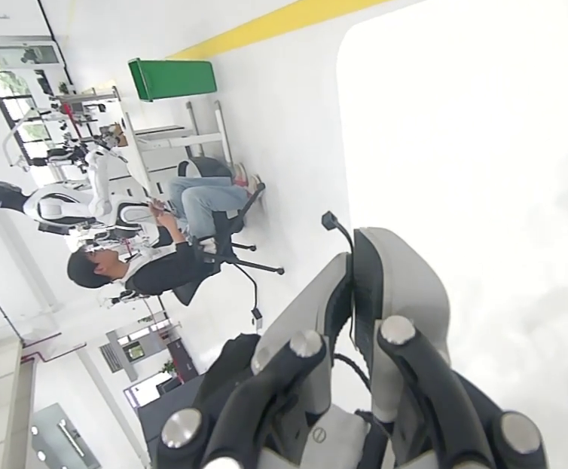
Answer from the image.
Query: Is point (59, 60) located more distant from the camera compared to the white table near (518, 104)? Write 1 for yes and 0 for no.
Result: 1
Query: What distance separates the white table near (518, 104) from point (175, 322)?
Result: 6.68 m.
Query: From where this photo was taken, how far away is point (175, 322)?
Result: 6.39 m.
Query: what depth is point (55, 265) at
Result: 6.60 m.
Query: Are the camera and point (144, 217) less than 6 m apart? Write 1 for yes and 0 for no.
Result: 1
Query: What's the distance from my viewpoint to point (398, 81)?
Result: 0.35 m.
